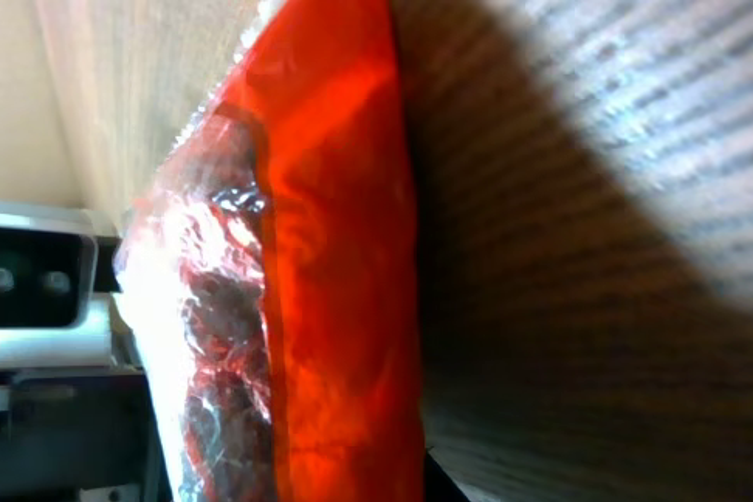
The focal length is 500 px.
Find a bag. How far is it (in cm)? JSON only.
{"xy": [267, 268], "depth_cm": 6.0}
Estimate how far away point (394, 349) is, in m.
0.065
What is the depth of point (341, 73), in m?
0.066
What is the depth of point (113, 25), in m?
0.227
